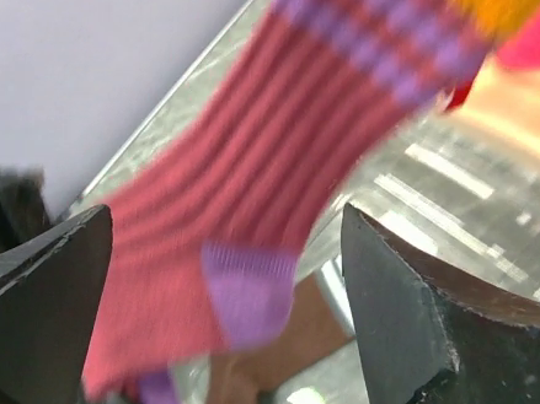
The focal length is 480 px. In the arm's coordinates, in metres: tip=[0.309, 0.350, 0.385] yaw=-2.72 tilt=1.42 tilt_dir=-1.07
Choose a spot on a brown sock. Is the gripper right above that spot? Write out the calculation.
Brown sock: at (244, 377)
Where the gripper would land: (438, 359)
Error right in the image: about -0.190 m
Error up in the image: about -0.008 m
Image right, in the arm's axes = (cos(yaw), sin(yaw)) = (cos(-2.72), sin(-2.72)) = (-0.912, -0.409)
Image up, in the arm's axes = (-sin(yaw), cos(yaw)) = (0.409, -0.912)
Move = error right * image right + error up * image up = -0.190 * (-0.912, -0.409) + (-0.008) * (0.409, -0.912) = (0.170, 0.085) m
Goal = tip + move = (0.309, 0.350) + (0.170, 0.085) = (0.479, 0.435) m
Distance to move = sqrt(0.170^2 + 0.085^2) = 0.190 m
Lined up (within 0.02 m)? 0.190 >= 0.02, so no
